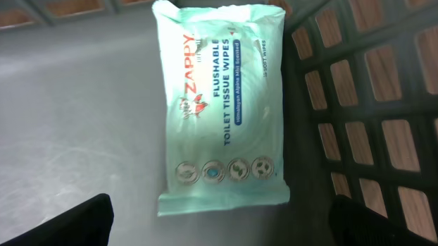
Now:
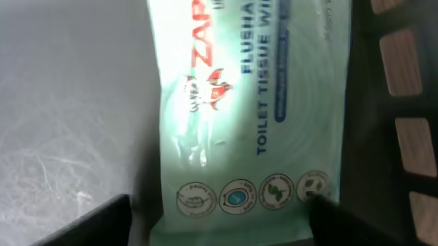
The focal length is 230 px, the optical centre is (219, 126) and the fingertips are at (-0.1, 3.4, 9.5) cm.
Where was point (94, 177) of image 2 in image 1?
[123, 165]
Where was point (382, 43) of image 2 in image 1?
[306, 77]
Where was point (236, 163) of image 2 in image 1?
[211, 150]
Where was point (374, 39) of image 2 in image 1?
[301, 75]
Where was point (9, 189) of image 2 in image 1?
[68, 173]
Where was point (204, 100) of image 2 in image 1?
[192, 112]
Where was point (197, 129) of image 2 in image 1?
[187, 129]
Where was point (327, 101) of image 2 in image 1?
[269, 113]
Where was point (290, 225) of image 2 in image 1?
[249, 193]
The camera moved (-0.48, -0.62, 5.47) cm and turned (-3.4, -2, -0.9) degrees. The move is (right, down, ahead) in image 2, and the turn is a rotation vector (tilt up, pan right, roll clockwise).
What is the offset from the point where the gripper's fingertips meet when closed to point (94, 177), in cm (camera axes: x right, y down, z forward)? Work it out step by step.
In image 1: (123, 165)
Lens distortion: small
Corrected for the turn = (123, 165) rotated by (3.4, 2, 0.9) degrees = (133, 149)
Shift in x = 133 - 94 = 39 px
Pixels from centre = 133 - 219 = -86 px
Depth = (focal length · move right - pixels from centre · move ahead) / shift = (230 · (-0.48) - (-86) · 5.47) / 39 = (-110.4 - (-470.42)) / 39 = 360.02 / 39 = 9.2 cm
Right of the camera = (x - centre x) · depth / focal length = (94 - 219) · 9.2 / 230 = -5.0 cm
Down from the camera = (y - centre y) · depth / focal length = (177 - 126) · 9.2 / 230 = 2.0 cm
Offset = (right, down, depth) - fingertips = (-5.0, 2.0, 9.2) - (-0.1, 3.4, 9.5) = (-4.9, -1.4, -0.3) cm
Would the fingertips close on that exact spot? maybe
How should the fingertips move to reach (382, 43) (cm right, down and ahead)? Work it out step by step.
In image 1: (306, 77)
Lens distortion: small
Corrected for the turn = (306, 77) rotated by (3.4, 2, 0.9) degrees = (318, 63)
Shift in x = 318 - 382 = -64 px
Pixels from centre = 318 - 219 = 99 px
Depth = (focal length · move right - pixels from centre · move ahead) / shift = (230 · (-0.48) - 99 · 5.47) / (-64) = (-110.4 - 541.53) / (-64) = -651.93 / (-64) = 10.2 cm
Right of the camera ≈ 7.4 cm
Down from the camera ≈ -3.7 cm
Offset = (right, down, depth) - fingertips = (7.4, -3.7, 10.2) - (-0.1, 3.4, 9.5) = (7.5, -7.1, 0.7) cm
Would the fingertips close on that exact spot? no
